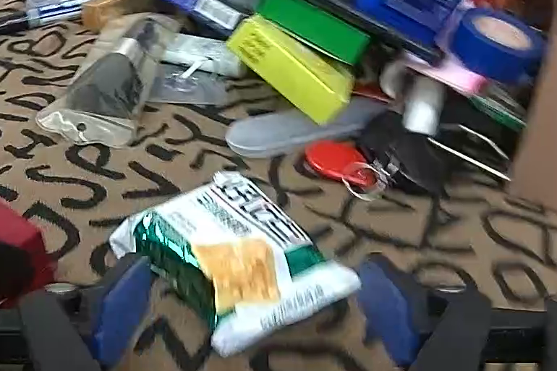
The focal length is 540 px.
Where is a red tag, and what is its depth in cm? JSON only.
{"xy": [333, 159], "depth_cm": 27.9}
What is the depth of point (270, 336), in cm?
18.6
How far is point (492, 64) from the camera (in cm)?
27.6
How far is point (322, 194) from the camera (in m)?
0.259
